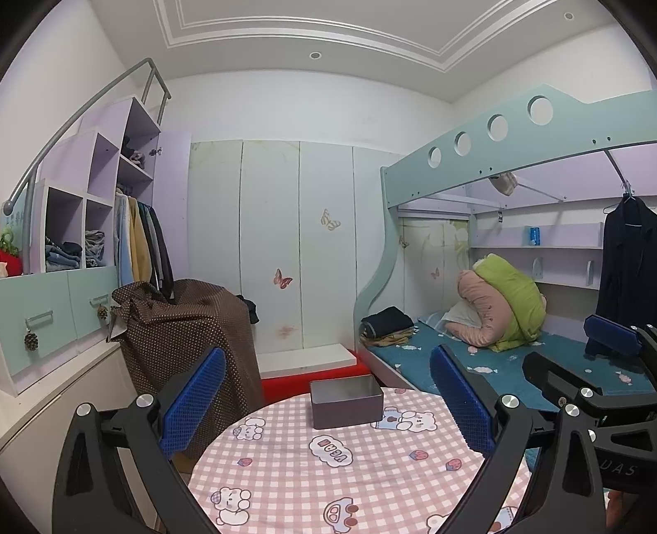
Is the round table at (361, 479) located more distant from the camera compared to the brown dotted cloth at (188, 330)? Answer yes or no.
No
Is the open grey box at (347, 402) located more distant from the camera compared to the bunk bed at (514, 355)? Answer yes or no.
No
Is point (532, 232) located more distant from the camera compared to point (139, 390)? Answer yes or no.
Yes
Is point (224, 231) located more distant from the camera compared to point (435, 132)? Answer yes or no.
No
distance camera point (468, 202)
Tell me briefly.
In camera coordinates, point (468, 202) has a depth of 5.3 ft.
